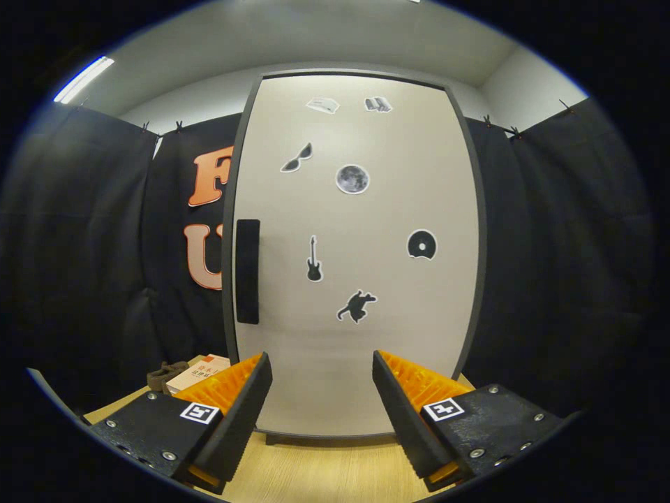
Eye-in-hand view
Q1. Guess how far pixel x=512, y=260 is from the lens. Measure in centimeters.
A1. 87.7 centimeters

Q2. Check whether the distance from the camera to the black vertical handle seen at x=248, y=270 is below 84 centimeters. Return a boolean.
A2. true

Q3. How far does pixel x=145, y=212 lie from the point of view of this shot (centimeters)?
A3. 89.1 centimeters

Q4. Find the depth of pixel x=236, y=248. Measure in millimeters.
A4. 342 millimeters

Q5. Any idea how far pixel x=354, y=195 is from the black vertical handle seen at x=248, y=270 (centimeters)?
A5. 21.8 centimeters

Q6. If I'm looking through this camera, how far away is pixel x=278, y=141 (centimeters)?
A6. 35.7 centimeters

